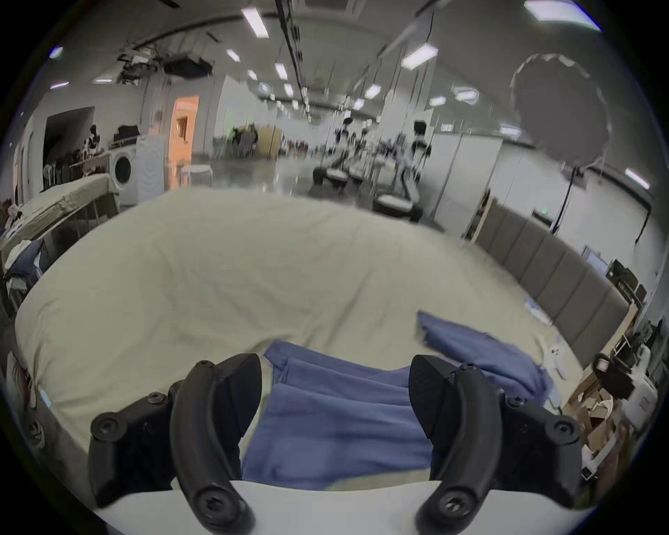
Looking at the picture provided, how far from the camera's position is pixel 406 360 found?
0.295 metres

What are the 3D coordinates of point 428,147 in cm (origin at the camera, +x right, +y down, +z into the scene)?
(123.2, -158.1, 209.7)

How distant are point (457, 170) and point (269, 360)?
375.2cm

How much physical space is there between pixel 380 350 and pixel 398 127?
6462 mm

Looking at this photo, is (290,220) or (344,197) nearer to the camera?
(290,220)

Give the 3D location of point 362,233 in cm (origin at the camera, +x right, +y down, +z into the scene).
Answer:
(10.3, -13.0, 73.0)

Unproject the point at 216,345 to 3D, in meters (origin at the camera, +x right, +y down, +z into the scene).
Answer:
(-0.168, 0.110, 0.237)

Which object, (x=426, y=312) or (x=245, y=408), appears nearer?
(x=245, y=408)

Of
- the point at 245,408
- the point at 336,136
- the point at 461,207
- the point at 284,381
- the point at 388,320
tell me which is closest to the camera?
the point at 245,408

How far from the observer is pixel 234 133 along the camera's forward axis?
5.097m

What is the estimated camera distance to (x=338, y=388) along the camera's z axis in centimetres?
22.7

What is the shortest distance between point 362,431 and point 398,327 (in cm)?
21.3

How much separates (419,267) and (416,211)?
2.229 meters

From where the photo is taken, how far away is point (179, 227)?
477 mm

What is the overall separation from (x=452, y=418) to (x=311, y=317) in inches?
11.48

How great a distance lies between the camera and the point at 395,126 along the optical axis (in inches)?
186.29

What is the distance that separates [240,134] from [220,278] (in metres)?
7.174

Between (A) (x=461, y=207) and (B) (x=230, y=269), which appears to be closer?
(B) (x=230, y=269)

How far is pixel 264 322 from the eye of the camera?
29.5 cm

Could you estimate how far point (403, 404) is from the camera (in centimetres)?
21.8

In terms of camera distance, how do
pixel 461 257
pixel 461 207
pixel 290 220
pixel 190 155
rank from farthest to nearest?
pixel 190 155, pixel 461 207, pixel 461 257, pixel 290 220

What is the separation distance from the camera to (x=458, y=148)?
8.610ft

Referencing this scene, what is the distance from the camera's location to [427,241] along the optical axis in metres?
0.879
